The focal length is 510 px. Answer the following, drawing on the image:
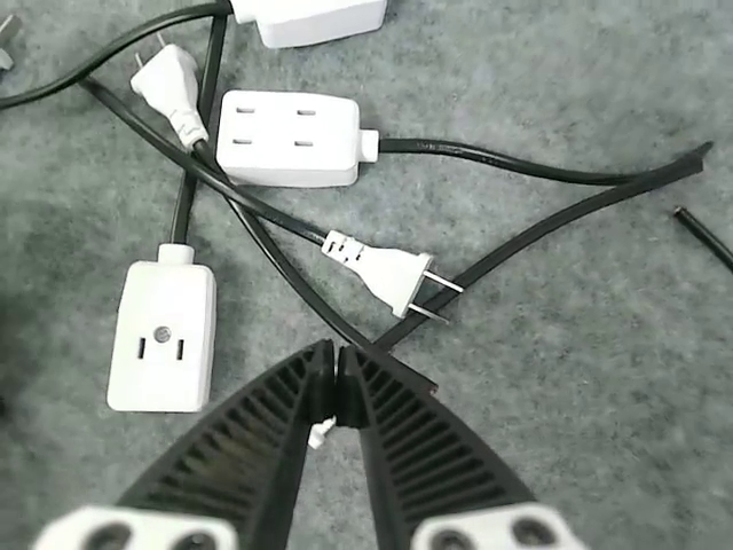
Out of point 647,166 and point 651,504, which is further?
point 647,166

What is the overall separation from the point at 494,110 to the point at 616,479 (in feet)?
0.464

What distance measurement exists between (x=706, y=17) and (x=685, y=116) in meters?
0.045

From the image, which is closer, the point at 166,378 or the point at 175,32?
the point at 166,378

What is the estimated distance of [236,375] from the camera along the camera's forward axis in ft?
0.617

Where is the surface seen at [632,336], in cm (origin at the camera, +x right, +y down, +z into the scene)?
(9.1, 2.2, 18.5)

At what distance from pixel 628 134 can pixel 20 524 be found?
0.266 meters

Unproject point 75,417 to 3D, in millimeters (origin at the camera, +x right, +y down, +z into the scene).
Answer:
(-109, 51, 188)

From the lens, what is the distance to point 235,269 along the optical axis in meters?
0.195

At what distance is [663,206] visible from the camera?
0.193 m

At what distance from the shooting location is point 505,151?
0.200 metres

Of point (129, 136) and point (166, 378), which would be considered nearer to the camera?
point (166, 378)

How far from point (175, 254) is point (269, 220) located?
35 millimetres

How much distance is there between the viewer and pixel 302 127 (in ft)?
0.600

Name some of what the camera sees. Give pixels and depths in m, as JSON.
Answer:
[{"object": "loose plug", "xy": [389, 273], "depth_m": 0.182}, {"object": "tabletop", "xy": [596, 343], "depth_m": 0.186}]

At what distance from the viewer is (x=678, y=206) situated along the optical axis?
0.193 m

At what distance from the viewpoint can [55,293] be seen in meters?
0.195

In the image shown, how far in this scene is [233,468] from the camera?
0.293 feet
